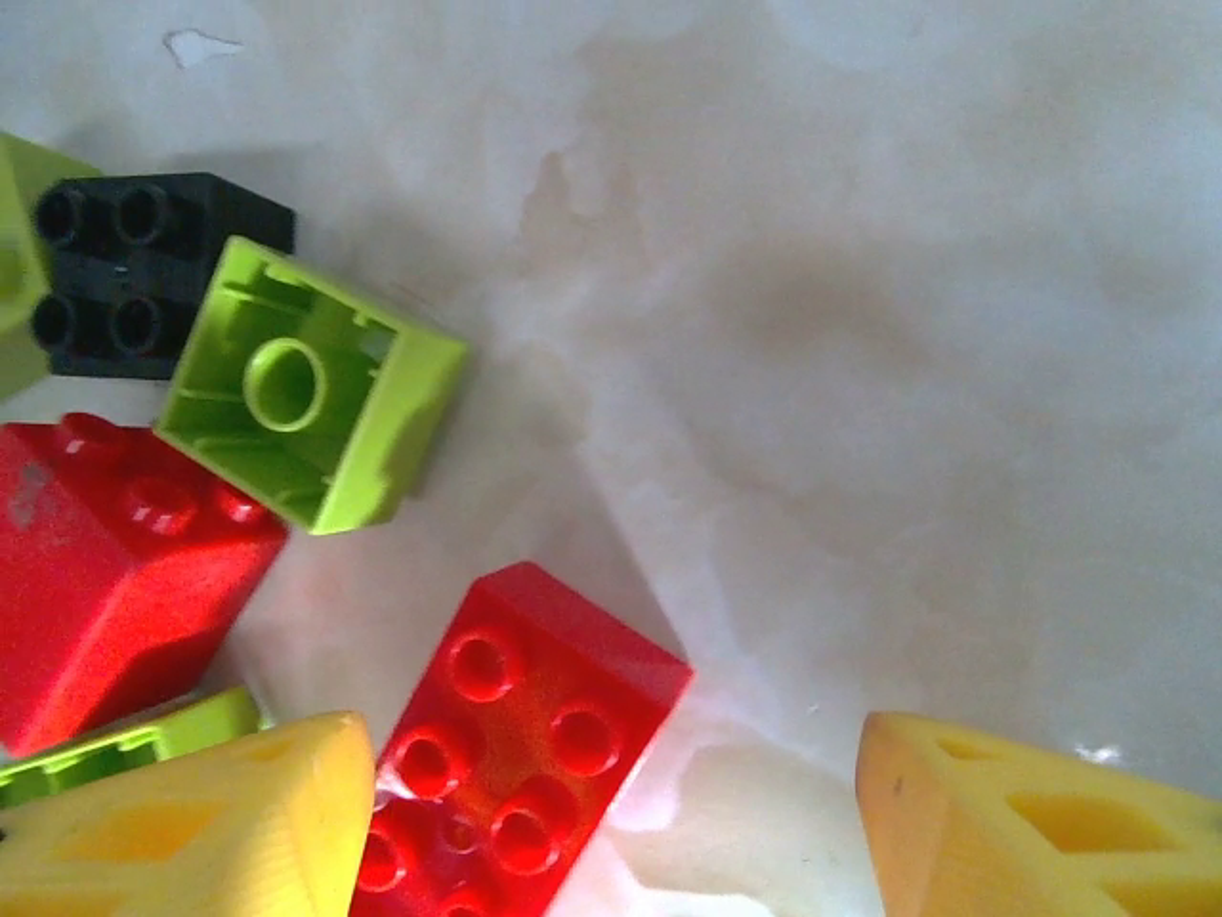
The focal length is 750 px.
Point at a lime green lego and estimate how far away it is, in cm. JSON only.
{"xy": [312, 396], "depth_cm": 11.1}
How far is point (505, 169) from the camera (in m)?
0.118
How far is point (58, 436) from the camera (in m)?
0.110
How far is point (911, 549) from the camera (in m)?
0.103
